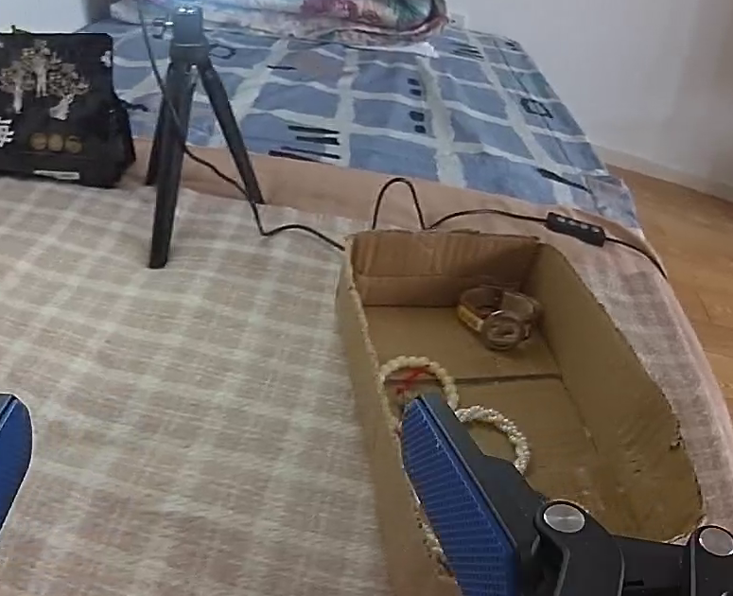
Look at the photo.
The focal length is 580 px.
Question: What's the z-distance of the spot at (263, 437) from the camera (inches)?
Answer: The spot at (263, 437) sits about 12.8 in away.

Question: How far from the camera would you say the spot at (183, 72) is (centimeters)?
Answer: Around 40.5 cm.

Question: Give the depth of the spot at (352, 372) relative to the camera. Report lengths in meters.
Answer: Approximately 0.364 m.

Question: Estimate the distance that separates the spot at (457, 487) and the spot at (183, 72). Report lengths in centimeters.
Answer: It's about 40.1 cm.

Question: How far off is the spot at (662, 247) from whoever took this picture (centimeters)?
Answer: 134.8 cm from the camera.

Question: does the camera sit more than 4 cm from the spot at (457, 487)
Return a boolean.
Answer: true

